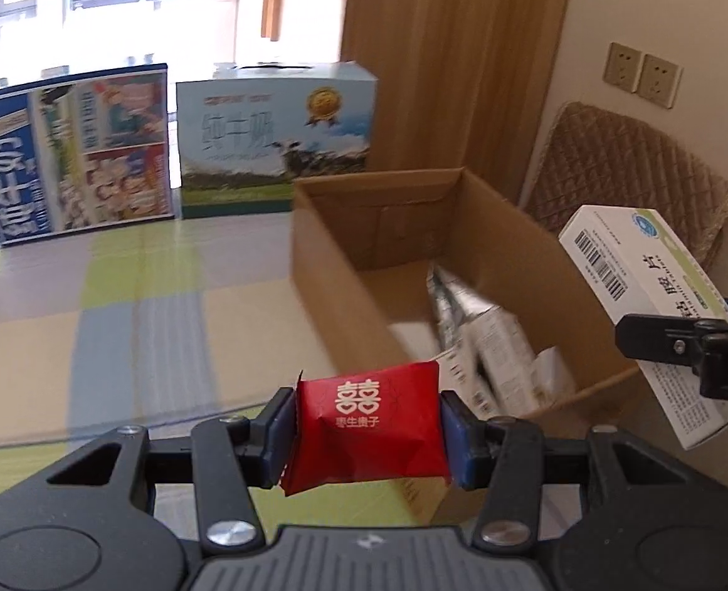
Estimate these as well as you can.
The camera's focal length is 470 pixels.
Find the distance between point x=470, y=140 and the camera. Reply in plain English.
I'd estimate 0.903 m.
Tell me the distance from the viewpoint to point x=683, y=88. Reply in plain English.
About 0.619 m from the camera.
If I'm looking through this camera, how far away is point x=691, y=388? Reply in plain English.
Depth: 0.142 m.
